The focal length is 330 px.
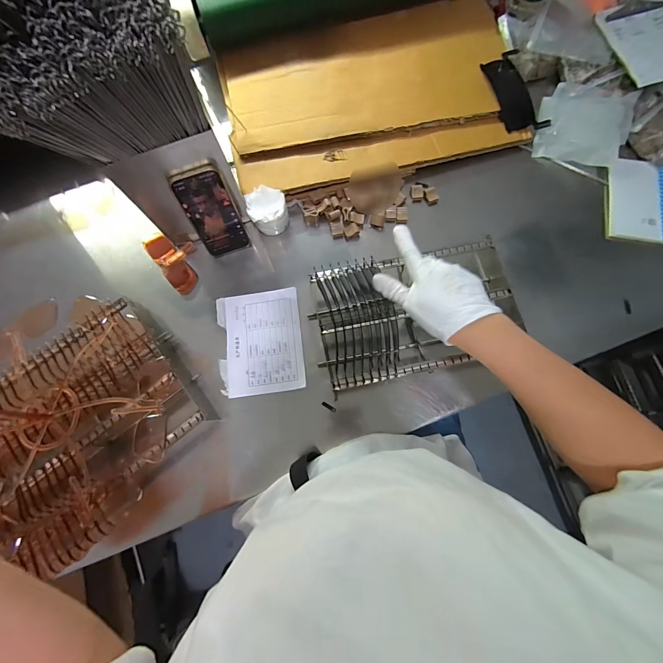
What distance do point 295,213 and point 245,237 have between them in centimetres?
11.2

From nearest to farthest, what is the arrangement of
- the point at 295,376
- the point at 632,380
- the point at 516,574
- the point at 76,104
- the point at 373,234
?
the point at 516,574, the point at 76,104, the point at 295,376, the point at 373,234, the point at 632,380

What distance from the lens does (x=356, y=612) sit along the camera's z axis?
0.634ft

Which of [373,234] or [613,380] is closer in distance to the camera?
[373,234]

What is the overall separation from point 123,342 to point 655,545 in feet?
1.915

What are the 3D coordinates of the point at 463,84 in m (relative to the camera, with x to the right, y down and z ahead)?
(0.265, -0.495, 0.655)

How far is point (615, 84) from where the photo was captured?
2.118 ft

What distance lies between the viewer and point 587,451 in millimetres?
316

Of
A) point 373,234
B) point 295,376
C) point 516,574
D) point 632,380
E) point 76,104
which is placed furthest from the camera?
point 632,380

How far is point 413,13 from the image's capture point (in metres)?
0.684

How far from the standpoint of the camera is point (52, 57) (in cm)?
29.6

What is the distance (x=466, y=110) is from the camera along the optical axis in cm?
63.9

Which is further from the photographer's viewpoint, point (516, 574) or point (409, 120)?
point (409, 120)

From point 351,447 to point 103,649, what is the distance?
1.036 feet

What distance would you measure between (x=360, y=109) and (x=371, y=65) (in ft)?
0.363

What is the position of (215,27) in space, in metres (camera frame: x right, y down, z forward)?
(-0.222, -0.585, 0.627)

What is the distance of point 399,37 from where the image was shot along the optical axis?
2.212 feet

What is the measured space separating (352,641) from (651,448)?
0.311 m

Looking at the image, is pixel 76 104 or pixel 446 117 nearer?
pixel 76 104

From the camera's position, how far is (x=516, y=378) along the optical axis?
351 millimetres

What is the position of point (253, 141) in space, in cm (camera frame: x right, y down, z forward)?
(-14.7, -35.9, 61.7)

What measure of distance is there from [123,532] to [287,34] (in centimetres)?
97.1

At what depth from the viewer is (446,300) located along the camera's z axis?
14.17 inches
